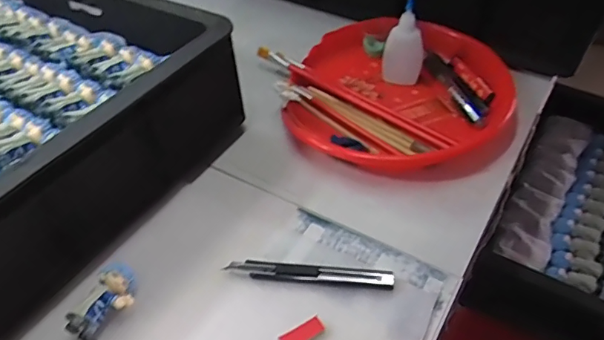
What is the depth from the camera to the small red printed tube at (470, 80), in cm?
57.7
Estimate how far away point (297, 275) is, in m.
0.41
